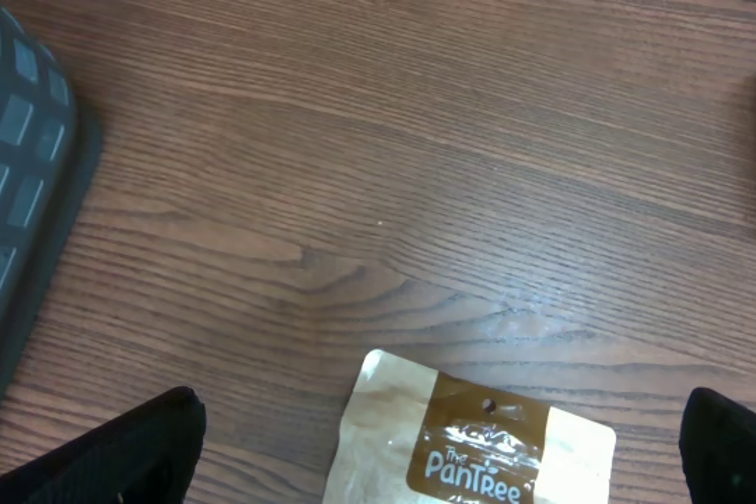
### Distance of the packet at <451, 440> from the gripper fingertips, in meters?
0.169 m

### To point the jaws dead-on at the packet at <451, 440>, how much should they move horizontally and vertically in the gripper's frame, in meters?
0.010 m right, then 0.130 m down

